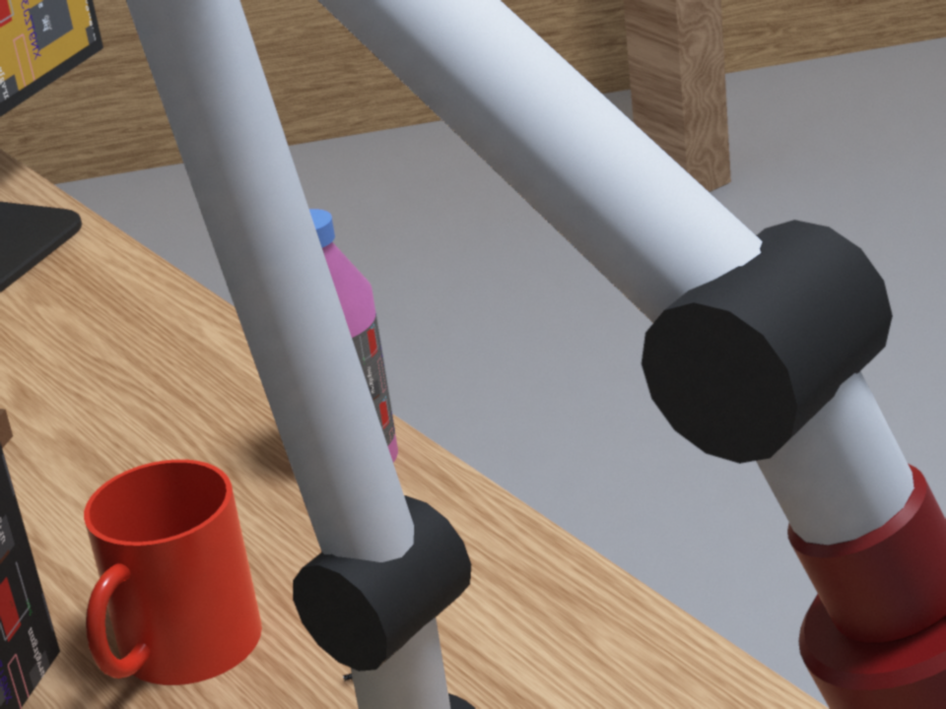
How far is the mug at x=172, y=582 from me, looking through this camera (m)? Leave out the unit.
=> 1.03
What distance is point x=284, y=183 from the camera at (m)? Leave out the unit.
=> 0.82
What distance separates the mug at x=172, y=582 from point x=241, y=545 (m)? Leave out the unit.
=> 0.05
